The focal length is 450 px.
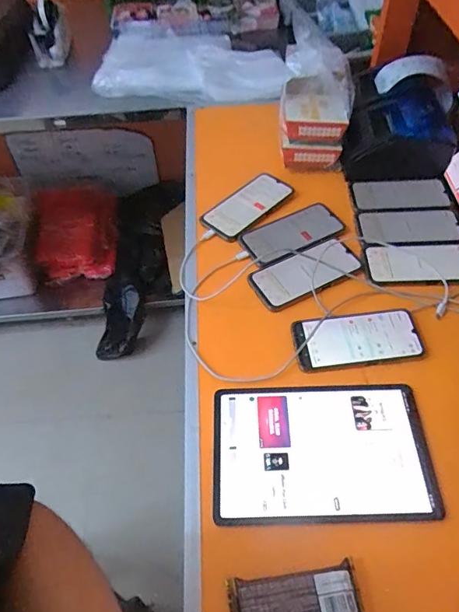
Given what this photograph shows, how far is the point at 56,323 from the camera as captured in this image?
1.638 m

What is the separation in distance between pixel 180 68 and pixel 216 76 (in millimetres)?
127

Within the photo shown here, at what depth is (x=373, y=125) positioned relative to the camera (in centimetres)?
80.4

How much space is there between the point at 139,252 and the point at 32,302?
1.382 feet

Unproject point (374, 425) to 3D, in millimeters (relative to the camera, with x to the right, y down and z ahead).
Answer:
(177, 146, 542)

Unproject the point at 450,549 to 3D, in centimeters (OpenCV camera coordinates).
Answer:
(22.5, 24.8, 44.8)

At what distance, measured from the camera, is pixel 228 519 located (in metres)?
0.486

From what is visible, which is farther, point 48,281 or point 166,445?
point 48,281

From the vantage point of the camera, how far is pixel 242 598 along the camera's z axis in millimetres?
430

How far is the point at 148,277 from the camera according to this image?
64.37 inches

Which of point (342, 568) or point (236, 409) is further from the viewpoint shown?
point (236, 409)

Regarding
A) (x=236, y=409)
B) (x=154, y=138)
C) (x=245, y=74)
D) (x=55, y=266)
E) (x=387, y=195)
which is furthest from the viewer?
(x=154, y=138)

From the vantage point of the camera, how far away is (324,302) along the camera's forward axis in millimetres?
665

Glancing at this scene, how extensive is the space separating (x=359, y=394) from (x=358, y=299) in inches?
6.21

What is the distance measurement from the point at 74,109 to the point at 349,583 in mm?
1056

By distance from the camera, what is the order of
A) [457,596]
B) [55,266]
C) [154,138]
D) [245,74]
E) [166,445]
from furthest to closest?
1. [154,138]
2. [55,266]
3. [166,445]
4. [245,74]
5. [457,596]

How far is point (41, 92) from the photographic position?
1.128 metres

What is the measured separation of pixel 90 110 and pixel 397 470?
983 mm

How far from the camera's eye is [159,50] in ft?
3.798

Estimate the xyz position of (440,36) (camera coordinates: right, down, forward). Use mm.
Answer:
(374, -477, 807)

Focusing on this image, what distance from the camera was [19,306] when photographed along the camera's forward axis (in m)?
1.618

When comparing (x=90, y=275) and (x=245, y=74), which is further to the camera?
(x=90, y=275)

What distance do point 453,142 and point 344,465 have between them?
0.578m
